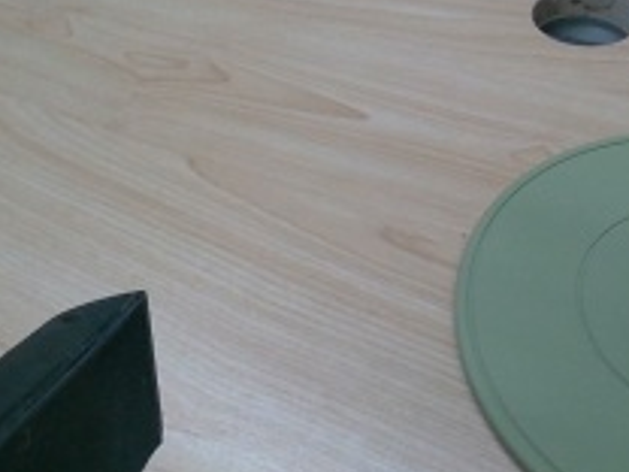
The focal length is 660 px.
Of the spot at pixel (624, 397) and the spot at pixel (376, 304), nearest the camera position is the spot at pixel (624, 397).
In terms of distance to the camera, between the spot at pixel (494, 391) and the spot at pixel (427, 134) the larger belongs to the spot at pixel (427, 134).
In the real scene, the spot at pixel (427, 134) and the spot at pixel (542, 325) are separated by 10cm, point to point.
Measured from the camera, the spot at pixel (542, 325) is 19cm away.
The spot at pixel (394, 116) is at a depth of 28cm.
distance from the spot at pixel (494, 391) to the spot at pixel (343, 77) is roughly 17cm
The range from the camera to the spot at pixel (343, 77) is 30cm.
